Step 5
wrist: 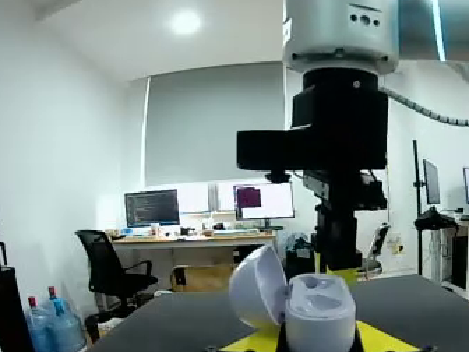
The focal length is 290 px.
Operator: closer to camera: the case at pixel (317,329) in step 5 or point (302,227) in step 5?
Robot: The case at pixel (317,329) in step 5
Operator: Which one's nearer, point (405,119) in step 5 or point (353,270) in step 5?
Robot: Point (353,270) in step 5
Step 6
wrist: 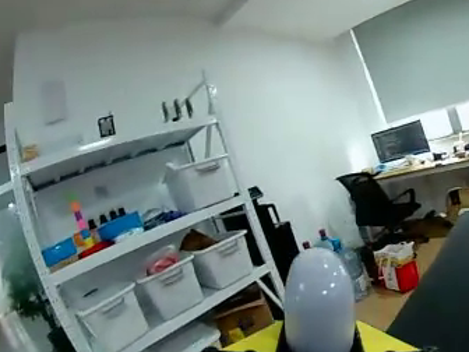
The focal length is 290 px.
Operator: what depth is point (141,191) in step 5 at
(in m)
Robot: Approx. 2.93 metres
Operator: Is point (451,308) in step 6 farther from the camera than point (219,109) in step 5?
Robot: No
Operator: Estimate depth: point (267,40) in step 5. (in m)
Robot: Approx. 2.64 metres
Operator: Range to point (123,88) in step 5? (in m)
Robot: Approx. 3.28 metres
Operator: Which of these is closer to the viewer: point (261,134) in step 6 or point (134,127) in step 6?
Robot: Point (134,127) in step 6
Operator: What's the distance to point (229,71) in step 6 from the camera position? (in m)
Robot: Approx. 2.43 metres
